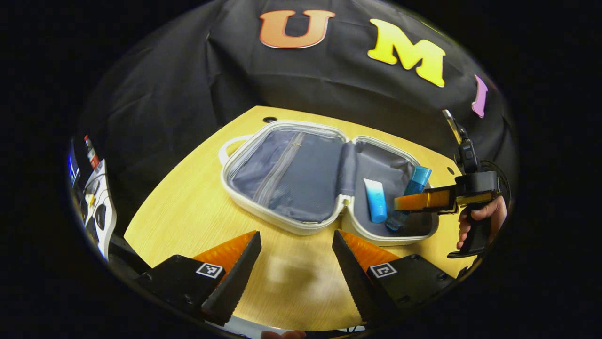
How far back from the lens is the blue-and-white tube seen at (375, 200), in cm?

27.0 centimetres.

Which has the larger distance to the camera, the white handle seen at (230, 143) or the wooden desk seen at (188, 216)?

The white handle.

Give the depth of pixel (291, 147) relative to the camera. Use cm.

32.0 centimetres.

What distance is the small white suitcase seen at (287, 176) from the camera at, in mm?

262 millimetres.

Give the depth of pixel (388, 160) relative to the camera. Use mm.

362 millimetres.

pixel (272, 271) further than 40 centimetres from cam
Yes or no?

No.

